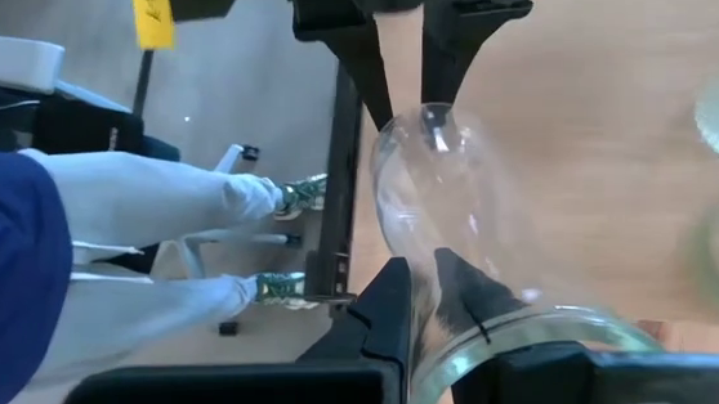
The surface at (x=459, y=376) appears at a camera distance of 8 centimeters.
From the surface at (x=610, y=212) to the surface at (x=711, y=157) it is 5 centimeters.
From where the picture was taken, the surface at (x=257, y=354) is about 140 centimeters away.
A straight line from the surface at (x=406, y=35) to the surface at (x=317, y=76) would be 132 centimeters long.
From the surface at (x=188, y=99) to the surface at (x=257, y=354) it is 109 centimeters.
The distance between the lens and the surface at (x=317, y=76) is 153 centimeters.
In camera coordinates, the surface at (x=711, y=157) has a depth of 19 centimeters.
